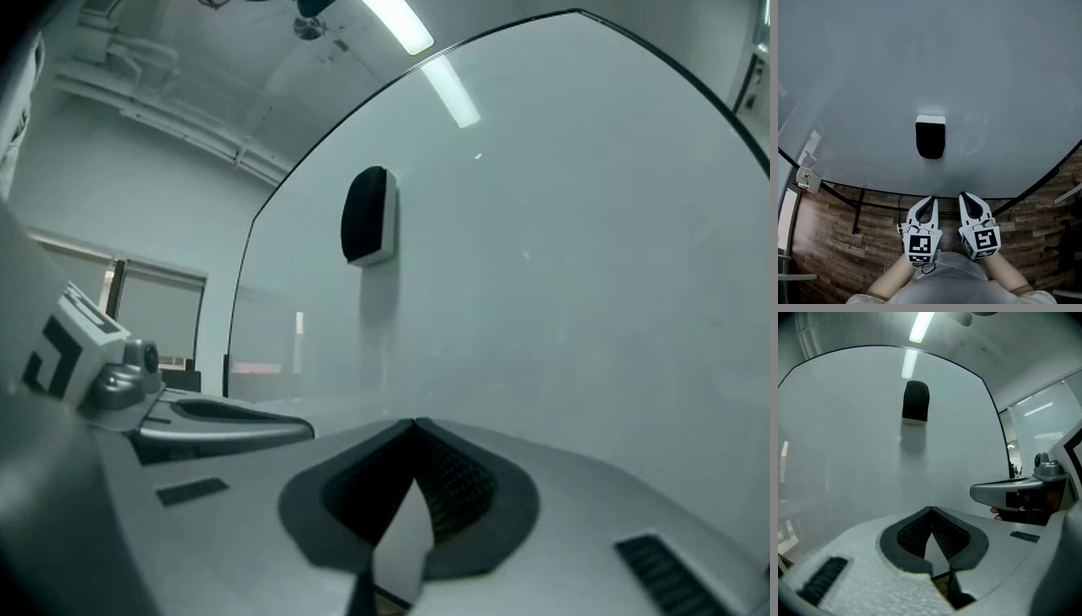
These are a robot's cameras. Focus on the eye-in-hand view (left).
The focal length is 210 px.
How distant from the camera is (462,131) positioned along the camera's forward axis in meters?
0.186

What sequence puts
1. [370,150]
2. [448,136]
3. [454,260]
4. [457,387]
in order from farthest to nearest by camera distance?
1. [370,150]
2. [448,136]
3. [454,260]
4. [457,387]

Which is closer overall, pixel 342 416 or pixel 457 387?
pixel 457 387

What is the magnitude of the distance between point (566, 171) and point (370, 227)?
0.176m

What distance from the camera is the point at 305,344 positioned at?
0.299 metres

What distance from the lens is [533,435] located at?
4.09 inches

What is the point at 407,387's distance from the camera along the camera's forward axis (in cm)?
17.5

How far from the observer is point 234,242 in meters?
1.623

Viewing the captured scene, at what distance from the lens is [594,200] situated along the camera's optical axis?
0.322 feet

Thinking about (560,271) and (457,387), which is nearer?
(560,271)

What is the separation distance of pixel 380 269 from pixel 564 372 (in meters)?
0.186

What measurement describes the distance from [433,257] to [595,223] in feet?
0.427

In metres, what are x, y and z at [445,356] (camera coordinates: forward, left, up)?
(0.158, -0.046, -0.038)

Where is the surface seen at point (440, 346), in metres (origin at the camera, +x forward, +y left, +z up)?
(0.162, -0.044, -0.031)

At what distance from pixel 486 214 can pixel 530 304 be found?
8.3 cm

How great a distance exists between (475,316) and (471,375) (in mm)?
45

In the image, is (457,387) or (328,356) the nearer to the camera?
(457,387)

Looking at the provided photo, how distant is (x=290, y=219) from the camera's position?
0.451m

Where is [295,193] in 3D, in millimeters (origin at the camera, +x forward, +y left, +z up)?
(476, 223, 279)

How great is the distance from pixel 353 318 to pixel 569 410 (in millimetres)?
212

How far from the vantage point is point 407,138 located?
0.244m

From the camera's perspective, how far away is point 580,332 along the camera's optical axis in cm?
9.8

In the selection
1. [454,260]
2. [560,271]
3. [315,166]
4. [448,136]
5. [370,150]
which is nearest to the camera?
[560,271]
